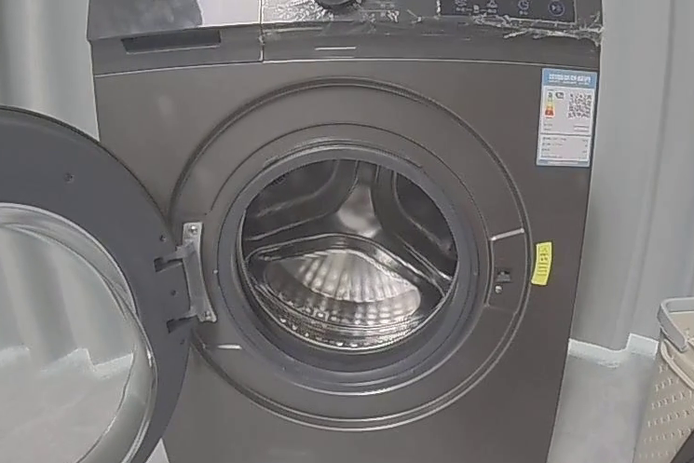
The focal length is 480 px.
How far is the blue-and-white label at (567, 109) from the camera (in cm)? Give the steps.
Physical size ≈ 11.1 cm
Edge pixels: (563, 166), (570, 70)
Apparent size = √((570 − 563)² + (166 − 70)²) = 96 px
Distance from the camera = focal length × physical size ÷ apparent size = 480 × 11.1 ÷ 96 = 55.5 cm
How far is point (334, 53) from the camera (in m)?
0.50
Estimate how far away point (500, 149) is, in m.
0.54
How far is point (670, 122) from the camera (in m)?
1.13
